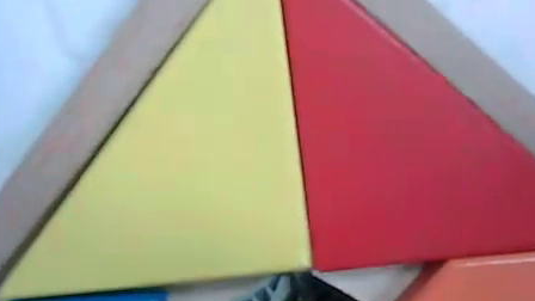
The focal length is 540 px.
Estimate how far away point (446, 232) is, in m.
0.124
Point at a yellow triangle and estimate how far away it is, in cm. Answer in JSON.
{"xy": [191, 194], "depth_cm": 11.8}
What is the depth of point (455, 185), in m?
0.122
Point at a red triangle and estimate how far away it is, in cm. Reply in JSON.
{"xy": [414, 178], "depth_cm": 12.2}
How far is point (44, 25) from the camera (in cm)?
12.0
